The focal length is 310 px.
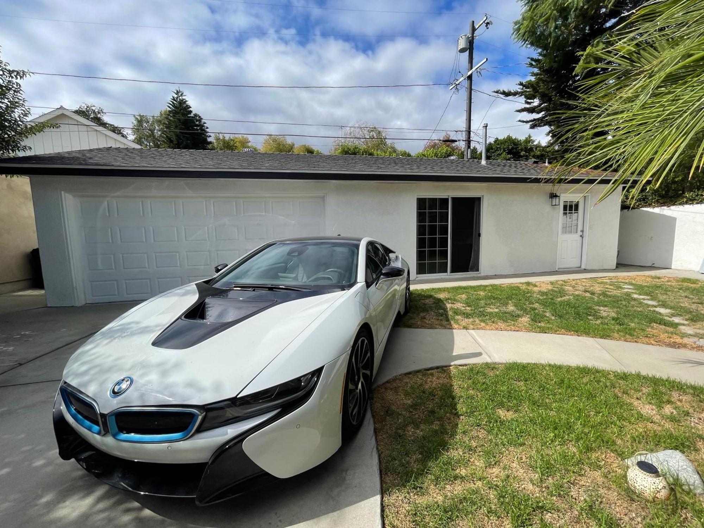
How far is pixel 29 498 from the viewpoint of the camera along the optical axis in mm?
1783

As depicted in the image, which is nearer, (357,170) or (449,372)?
(449,372)

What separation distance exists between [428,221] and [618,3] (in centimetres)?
1064

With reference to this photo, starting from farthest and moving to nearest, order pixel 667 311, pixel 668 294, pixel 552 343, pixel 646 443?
pixel 668 294 → pixel 667 311 → pixel 552 343 → pixel 646 443

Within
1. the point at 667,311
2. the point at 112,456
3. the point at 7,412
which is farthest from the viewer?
the point at 667,311

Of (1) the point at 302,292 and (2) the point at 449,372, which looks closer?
(1) the point at 302,292

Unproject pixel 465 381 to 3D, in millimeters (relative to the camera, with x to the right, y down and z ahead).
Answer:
(1077, 1117, 2996)

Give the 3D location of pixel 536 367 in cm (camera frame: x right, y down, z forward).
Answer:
(191, 107, 325)

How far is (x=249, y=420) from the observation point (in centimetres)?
154

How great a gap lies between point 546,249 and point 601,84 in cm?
767

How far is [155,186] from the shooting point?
22.1 ft

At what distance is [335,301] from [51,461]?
7.06ft

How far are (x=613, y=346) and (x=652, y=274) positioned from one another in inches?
279

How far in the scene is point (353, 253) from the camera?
3283mm

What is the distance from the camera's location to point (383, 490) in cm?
181

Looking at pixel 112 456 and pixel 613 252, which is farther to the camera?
pixel 613 252

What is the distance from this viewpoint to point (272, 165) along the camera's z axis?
736 cm

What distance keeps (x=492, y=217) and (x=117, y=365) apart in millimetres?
8637

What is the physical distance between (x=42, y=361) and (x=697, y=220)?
48.4ft

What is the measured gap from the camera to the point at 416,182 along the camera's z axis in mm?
7738

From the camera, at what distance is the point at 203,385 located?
156 centimetres

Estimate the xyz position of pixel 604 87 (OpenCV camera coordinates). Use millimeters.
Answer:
(1735, -1214, 2166)

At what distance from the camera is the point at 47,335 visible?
15.1 ft
